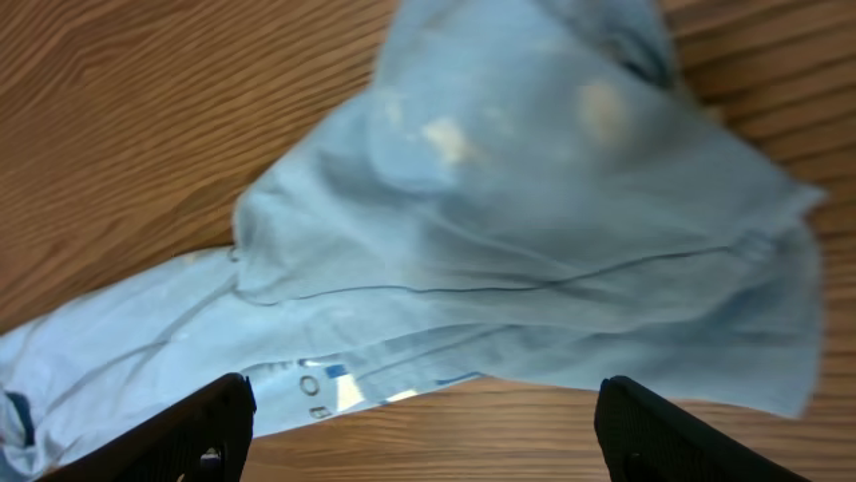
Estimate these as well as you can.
- the blue fabric seen at (515,226) distance from fingertips (centimeters): 9
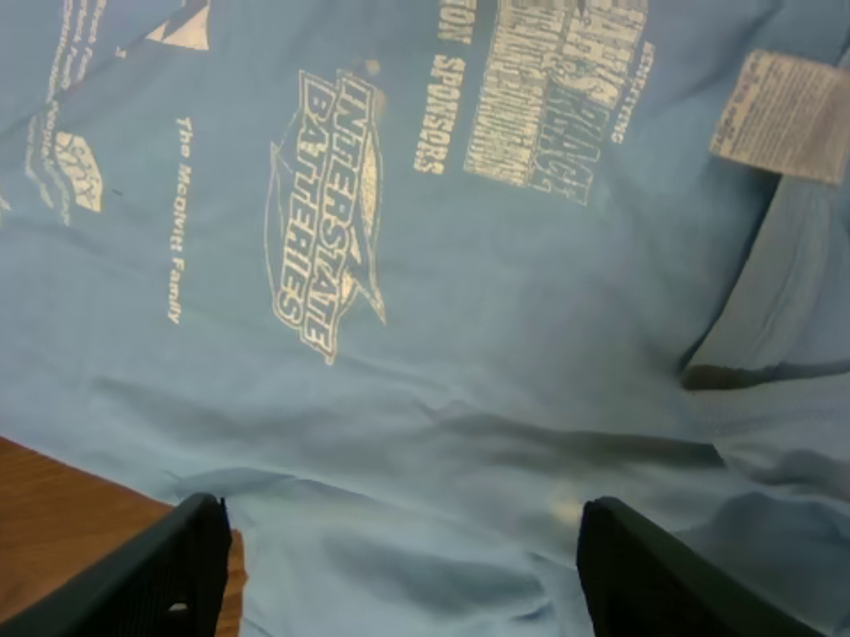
- the small white label seen at (794,107) distance from fingertips (centimeters): 18
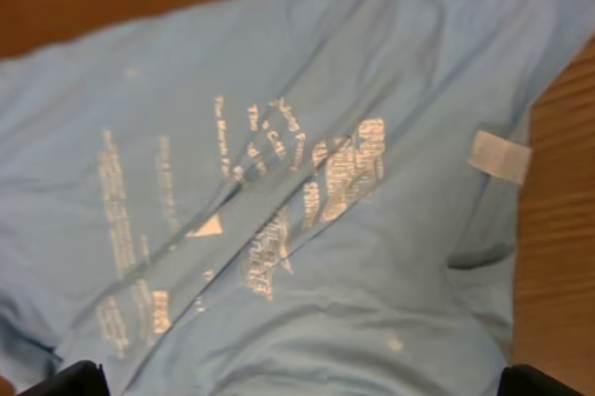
- the whitish garment seen at (202,195) distance from fingertips (centimeters): 33
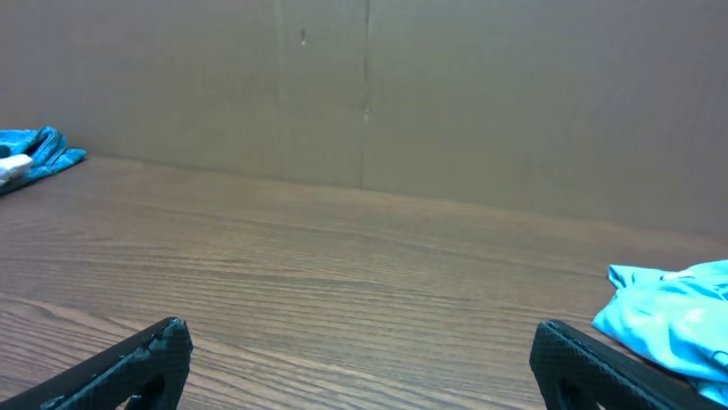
- the blue fabric seen at (663,317) distance from fingertips (centimeters): 37
